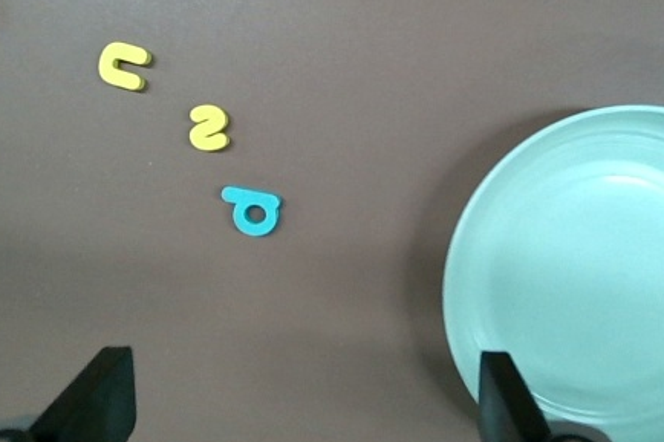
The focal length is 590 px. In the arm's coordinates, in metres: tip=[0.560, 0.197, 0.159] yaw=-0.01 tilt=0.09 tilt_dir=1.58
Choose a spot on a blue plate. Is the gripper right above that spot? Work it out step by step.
Blue plate: pixel (631, 253)
Spot straight below the gripper: (329, 248)
Error right in the picture ~ 0.167 m
Error up in the picture ~ -0.003 m
Picture right, in the arm's axes = (cos(yaw), sin(yaw)) = (cos(-0.01), sin(-0.01)) = (1.000, -0.010)
Picture up, in the arm's axes = (-sin(yaw), cos(yaw)) = (0.010, 1.000)
Move = error right * picture right + error up * picture up = 0.167 * (1.000, -0.010) + (-0.003) * (0.010, 1.000) = (0.167, -0.005) m
Goal = tip + move = (0.560, 0.197) + (0.167, -0.005) = (0.727, 0.192) m
Distance to move = sqrt(0.167**2 + (-0.005)**2) = 0.167 m
Lined up (within 0.02 m)? 0.167 >= 0.02, so no
